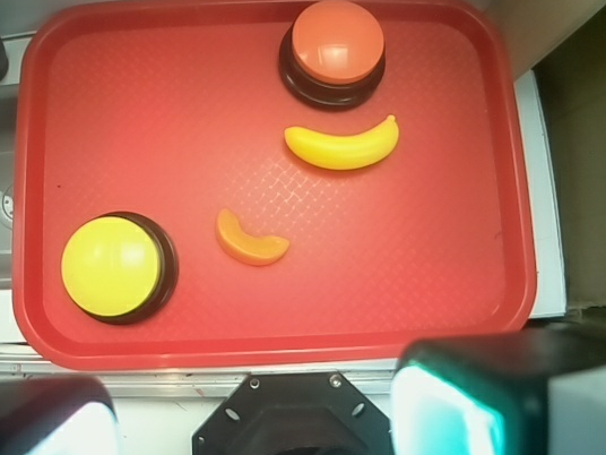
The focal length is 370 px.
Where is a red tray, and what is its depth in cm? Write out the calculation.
Pixel: (146, 112)
Endpoints: (14, 188), (523, 169)
Size in pixels = sqrt((523 - 14)**2 + (188 - 169)**2) = 509 px
Actual size ~ 40.1 cm
Depth = focal length * actual size / size in pixels = 370 * 40.1 / 509 = 29.1 cm
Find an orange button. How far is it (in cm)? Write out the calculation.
Pixel: (334, 50)
Endpoints: (291, 42), (383, 42)
Size in pixels = 383 - 291 = 92 px
Actual size ~ 7.1 cm
Depth = focal length * actual size / size in pixels = 370 * 7.1 / 92 = 28.6 cm
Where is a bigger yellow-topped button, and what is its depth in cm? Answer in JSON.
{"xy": [114, 267], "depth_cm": 25.5}
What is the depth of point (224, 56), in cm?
30.5
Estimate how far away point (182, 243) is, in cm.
29.2
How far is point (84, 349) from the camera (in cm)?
27.9
